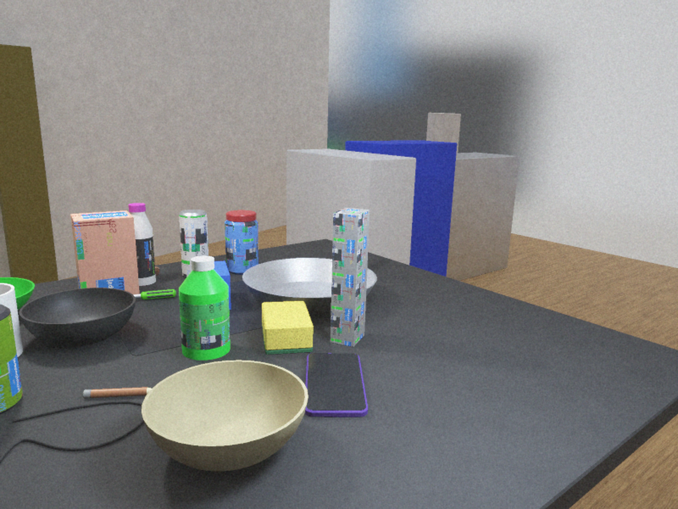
If I'm looking through this camera, how far away is the box located at x=105, y=250? (Unit: centimetres) Format: JSON -> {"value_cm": 88.6}
If I'm looking through this camera, how far away is the can located at x=192, y=237? (Unit: centimetres) Format: JSON -> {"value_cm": 101.4}
If I'm looking through this camera, how far away is the jar located at x=241, y=241? (Unit: centimetres) Format: JSON -> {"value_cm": 105.5}
If I'm looking through this camera, how far away is the spot at pixel x=438, y=168? (Unit: centimetres) Format: JSON -> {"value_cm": 259.4}
If I'm looking through this camera, how far away is the pen located at x=115, y=392? (Unit: centimetres) Format: JSON -> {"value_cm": 60.1}
